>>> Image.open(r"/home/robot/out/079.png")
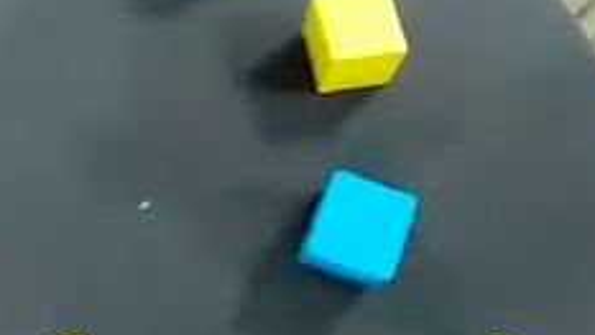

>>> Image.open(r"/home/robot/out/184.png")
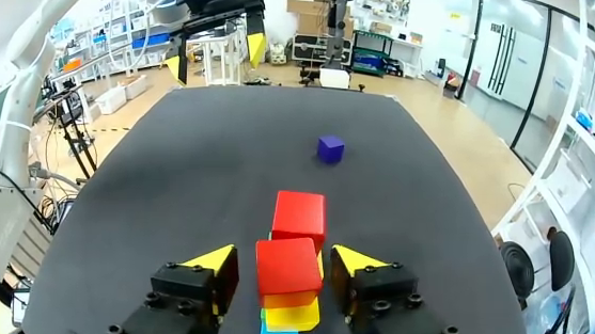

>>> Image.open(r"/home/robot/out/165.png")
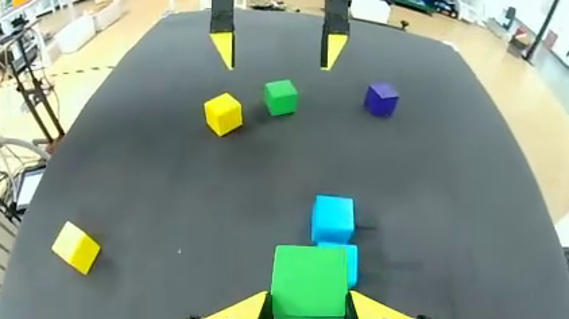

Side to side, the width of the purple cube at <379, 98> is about 41 millimetres.
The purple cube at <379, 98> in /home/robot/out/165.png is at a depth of 335 millimetres.
